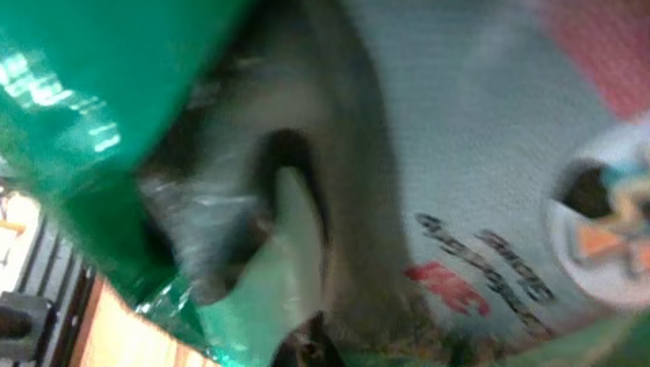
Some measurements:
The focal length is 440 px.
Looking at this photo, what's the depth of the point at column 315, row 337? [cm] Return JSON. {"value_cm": 6.8}
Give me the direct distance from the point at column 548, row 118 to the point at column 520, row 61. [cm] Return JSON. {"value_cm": 1.1}
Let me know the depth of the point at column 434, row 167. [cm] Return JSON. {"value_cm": 7.7}
